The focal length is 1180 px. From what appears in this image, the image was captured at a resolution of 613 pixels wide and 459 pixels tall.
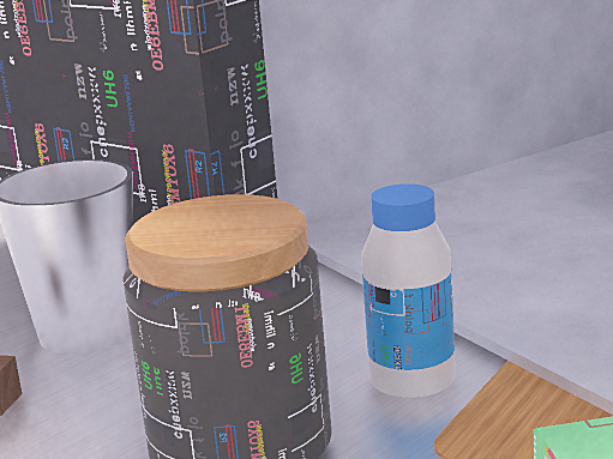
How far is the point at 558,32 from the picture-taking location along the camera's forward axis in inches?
33.84

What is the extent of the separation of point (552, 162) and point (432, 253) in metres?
0.33

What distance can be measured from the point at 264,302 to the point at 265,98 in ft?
0.79

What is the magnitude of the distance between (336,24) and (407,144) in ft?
0.35

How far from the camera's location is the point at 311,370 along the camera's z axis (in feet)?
1.65

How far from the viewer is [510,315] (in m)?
0.63

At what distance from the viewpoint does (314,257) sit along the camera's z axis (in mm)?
508

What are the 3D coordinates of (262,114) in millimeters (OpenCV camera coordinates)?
(-26, -68, 689)

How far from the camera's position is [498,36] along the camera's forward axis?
82.9 cm

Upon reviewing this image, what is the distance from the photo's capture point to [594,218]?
0.75m

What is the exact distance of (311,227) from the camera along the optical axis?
2.538ft

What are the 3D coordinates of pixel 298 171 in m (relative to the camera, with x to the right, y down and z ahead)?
(-0.005, -0.038, 0.766)

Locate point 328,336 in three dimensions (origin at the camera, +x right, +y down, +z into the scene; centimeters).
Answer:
(1.2, 5.8, 64.1)

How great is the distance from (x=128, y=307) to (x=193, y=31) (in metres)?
0.20

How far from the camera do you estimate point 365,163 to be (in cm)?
79.4

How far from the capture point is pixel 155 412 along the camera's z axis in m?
0.50
